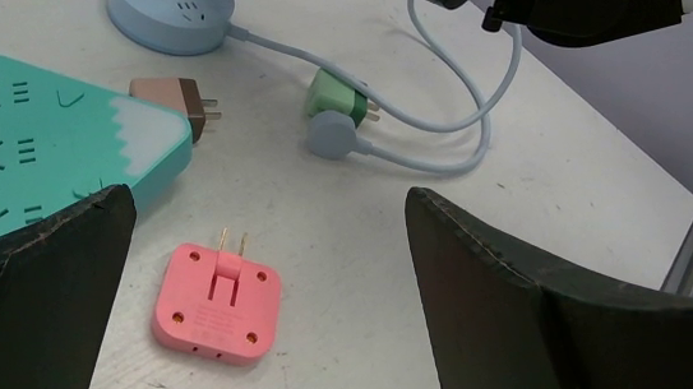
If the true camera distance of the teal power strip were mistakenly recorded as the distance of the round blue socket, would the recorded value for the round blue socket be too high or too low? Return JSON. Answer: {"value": "too low"}
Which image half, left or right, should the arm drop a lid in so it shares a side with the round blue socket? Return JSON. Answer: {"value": "left"}
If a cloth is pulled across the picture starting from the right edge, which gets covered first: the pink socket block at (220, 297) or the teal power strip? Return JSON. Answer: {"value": "the pink socket block"}
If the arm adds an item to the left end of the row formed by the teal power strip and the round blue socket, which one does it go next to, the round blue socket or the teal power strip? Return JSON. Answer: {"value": "the teal power strip"}
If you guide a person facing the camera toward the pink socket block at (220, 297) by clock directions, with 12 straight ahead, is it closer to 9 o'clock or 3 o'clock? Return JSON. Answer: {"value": "3 o'clock"}
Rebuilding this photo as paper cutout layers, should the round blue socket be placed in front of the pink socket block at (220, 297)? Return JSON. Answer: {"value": "no"}
